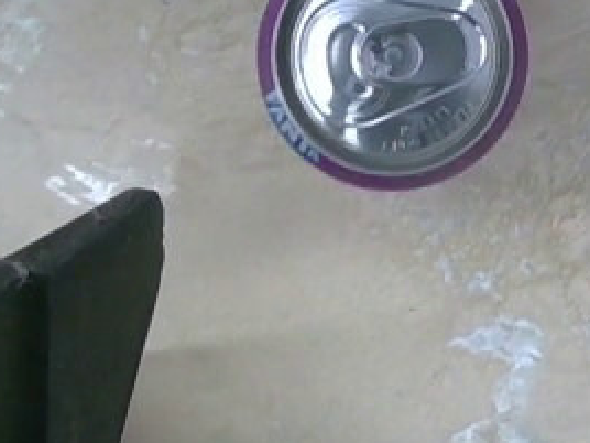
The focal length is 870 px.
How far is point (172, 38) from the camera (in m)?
0.305
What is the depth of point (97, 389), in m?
0.119
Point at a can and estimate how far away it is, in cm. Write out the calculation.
Position in the image: (392, 36)
Edges: (258, 55), (527, 55)
Span in pixels = 527 - 258 = 269 px
Actual span ≈ 6.2 cm
Depth = focal length * actual span / span in pixels = 870 * 6.2 / 269 = 20.1 cm
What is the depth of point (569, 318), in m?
0.314
